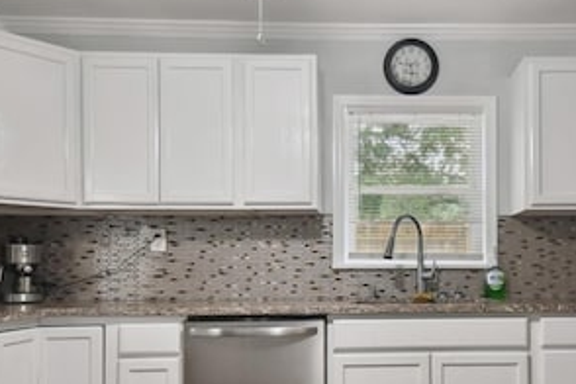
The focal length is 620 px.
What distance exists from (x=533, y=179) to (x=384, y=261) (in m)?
0.91

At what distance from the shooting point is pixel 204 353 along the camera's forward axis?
108 inches

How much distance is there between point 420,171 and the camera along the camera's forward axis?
3.41m

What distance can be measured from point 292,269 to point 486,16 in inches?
67.1

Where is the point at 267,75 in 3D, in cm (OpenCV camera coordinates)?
(-8, -56, 319)

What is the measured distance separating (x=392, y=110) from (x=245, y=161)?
881 millimetres

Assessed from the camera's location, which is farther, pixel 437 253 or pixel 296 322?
pixel 437 253

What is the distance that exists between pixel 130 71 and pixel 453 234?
185cm

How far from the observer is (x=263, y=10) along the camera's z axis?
3386 millimetres

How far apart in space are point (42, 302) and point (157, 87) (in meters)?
1.24

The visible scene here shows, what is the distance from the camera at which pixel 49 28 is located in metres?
3.69

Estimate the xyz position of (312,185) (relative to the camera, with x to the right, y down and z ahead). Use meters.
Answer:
(0.13, -0.03, 3.11)

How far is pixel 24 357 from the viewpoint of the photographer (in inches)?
107

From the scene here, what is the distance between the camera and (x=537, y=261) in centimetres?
322

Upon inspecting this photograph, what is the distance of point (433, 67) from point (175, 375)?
2.08 meters

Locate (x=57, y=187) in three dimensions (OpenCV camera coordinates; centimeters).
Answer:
(-106, -1, 317)

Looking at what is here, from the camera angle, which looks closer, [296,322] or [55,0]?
[296,322]

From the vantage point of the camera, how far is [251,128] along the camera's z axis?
317 cm

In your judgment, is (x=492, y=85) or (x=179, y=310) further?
(x=492, y=85)

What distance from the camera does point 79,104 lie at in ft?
10.7

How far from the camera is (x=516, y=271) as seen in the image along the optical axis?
3.23 metres
